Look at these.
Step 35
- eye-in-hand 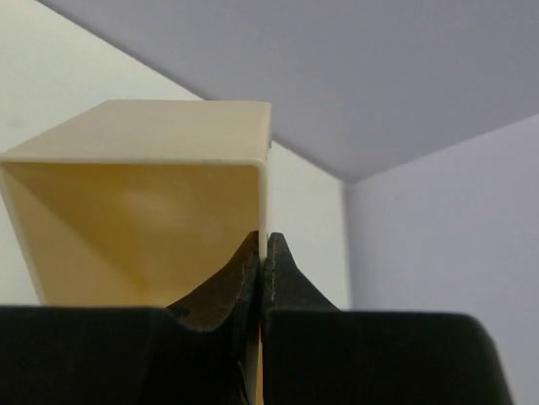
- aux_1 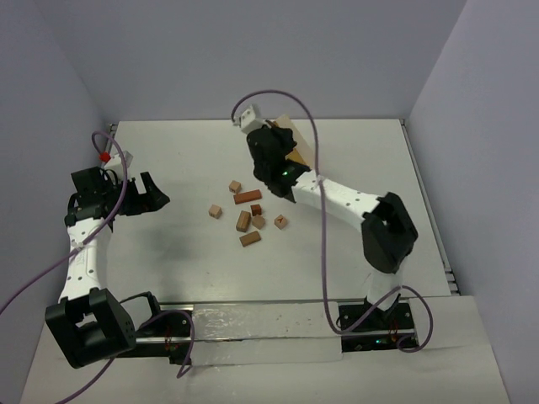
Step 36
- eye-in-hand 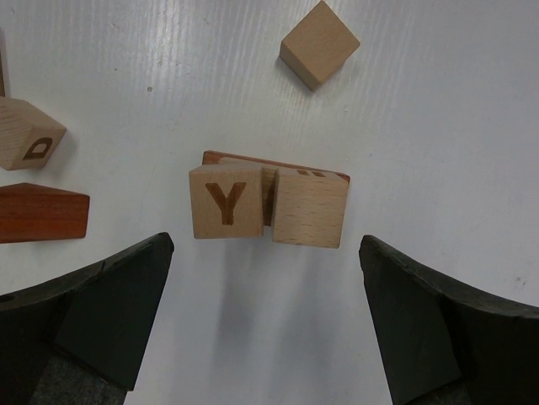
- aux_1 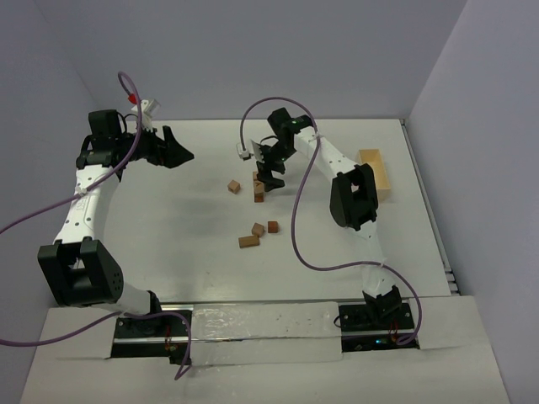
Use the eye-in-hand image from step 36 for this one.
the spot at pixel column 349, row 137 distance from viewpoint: 210 millimetres
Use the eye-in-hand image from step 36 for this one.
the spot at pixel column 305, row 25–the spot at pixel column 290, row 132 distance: 61 millimetres
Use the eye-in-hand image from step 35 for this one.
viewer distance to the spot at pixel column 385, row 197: 705 millimetres
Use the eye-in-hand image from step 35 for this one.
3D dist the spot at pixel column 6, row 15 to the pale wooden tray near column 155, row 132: 341 millimetres
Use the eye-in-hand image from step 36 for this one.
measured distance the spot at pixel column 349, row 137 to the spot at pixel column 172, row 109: 112 millimetres
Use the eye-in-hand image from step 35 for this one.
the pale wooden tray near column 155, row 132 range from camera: 131 millimetres
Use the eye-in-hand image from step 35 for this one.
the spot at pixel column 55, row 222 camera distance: 135 millimetres
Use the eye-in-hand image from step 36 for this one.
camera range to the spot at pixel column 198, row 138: 207 millimetres
